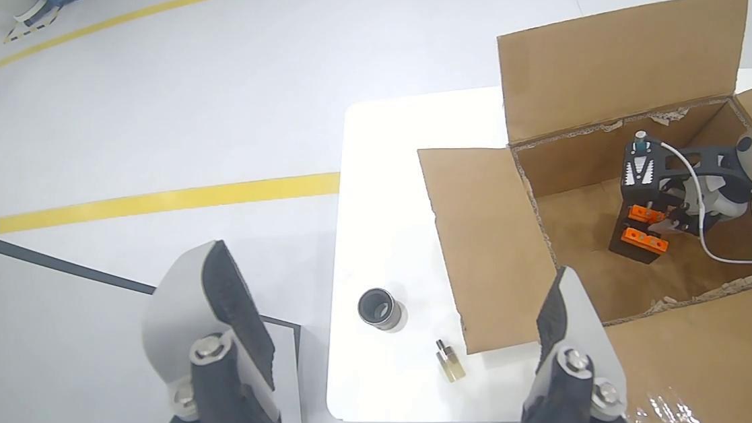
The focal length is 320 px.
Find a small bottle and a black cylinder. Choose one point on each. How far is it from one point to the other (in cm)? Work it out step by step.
Small bottle: at (450, 364), depth ≈ 46.5 cm
Black cylinder: at (380, 311), depth ≈ 44.7 cm
Gap across the image ≈ 12.9 cm
Depth gap = 46.5 − 44.7 = 1.8 cm
Distance = √(gap across the image² + depth gap²) = √(12.9² + 1.8²) = 13.0 cm
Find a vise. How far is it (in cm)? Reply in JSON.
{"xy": [635, 238], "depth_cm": 42.8}
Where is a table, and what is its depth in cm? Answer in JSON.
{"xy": [402, 170], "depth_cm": 59.1}
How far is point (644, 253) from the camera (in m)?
0.45
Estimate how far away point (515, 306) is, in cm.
31.7
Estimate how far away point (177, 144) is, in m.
1.49
